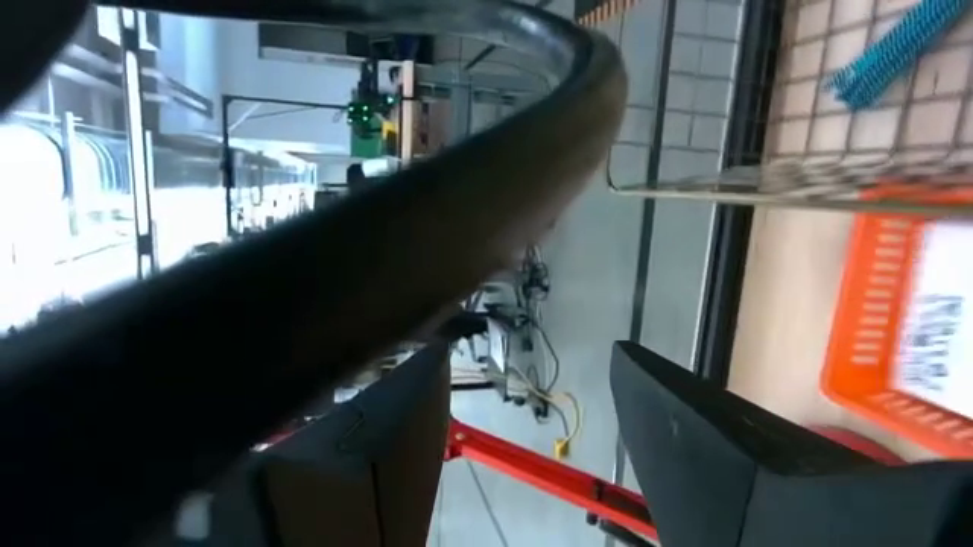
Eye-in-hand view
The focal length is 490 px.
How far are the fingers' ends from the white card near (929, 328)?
9.8 in
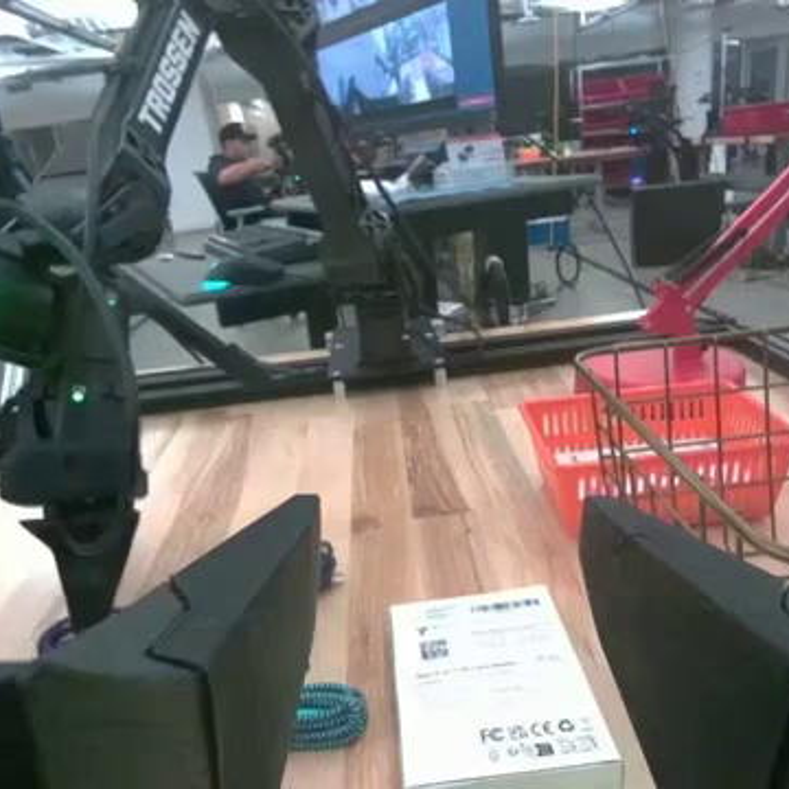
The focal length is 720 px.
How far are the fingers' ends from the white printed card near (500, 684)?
8.9 in
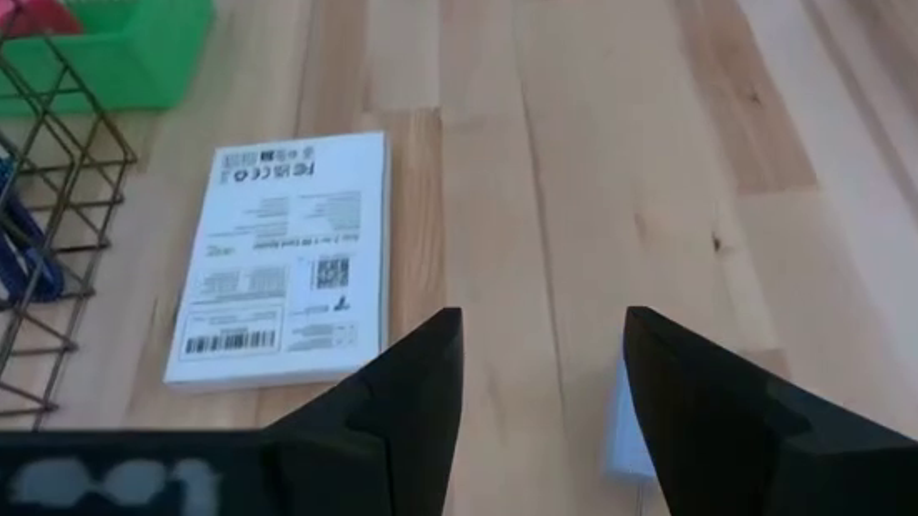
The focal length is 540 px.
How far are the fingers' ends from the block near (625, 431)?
3.8 in
